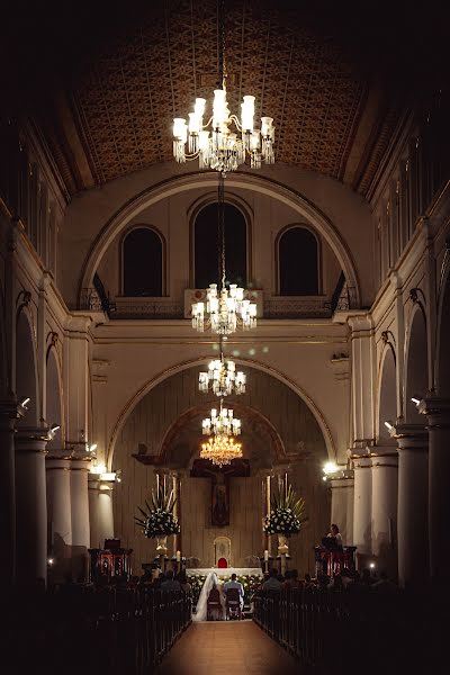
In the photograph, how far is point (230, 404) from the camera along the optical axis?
33000 mm

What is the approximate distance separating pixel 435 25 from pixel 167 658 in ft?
32.6

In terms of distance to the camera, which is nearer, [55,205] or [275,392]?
[55,205]

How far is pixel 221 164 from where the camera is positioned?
16344mm

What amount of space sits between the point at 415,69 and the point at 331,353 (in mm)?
11916

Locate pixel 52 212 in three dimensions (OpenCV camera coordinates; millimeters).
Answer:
(-3558, -2585, 26469)

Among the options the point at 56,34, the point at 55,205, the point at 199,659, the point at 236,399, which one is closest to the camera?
the point at 199,659

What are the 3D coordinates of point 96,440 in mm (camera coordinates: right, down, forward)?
(-3068, 2452, 30594)

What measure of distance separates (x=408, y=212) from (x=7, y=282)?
750 cm

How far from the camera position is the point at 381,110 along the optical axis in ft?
76.5

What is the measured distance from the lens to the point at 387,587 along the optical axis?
60.2ft

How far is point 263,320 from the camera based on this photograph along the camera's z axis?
1233 inches

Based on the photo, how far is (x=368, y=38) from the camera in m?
21.1

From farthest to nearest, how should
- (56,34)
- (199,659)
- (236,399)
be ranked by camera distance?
(236,399) → (56,34) → (199,659)

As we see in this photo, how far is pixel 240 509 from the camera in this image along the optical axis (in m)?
34.5

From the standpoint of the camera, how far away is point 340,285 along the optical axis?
3052 cm

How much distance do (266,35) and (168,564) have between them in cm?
1533

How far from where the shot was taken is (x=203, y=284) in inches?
1259

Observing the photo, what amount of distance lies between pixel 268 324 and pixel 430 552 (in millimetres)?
12444

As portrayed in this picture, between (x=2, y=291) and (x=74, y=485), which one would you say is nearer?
(x=2, y=291)

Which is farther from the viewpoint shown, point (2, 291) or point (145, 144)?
point (145, 144)

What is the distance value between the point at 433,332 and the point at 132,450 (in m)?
14.7

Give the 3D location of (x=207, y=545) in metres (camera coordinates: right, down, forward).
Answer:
(-0.46, 5.52, 34.16)
